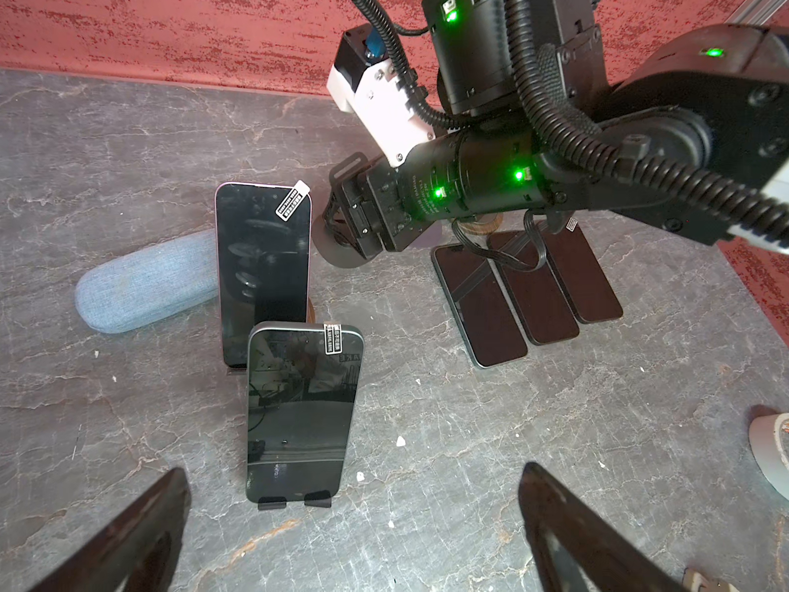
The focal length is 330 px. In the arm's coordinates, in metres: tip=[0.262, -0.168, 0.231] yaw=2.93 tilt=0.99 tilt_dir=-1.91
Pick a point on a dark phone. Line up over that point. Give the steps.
Dark phone: at (261, 243)
Spot straight below the gripper: (305, 491)
Gap right in the image ≈ -0.048 m
Gap up in the image ≈ 0.157 m
Image right, in the arm's axes = (cos(yaw), sin(yaw)) = (cos(2.93), sin(2.93)) = (-0.978, 0.210)
Image up, in the arm's axes = (-sin(yaw), cos(yaw)) = (-0.210, -0.978)
Move = gap right × image right + gap up × image up = -0.048 × (-0.978, 0.210) + 0.157 × (-0.210, -0.978) = (0.014, -0.164) m
Goal = tip + move = (0.262, -0.168) + (0.014, -0.164) = (0.276, -0.332) m
Length of the move = √(0.014² + (-0.164)²) = 0.165 m
Lined up before the move (within 0.02 m)? 0.165 ≥ 0.02, so no
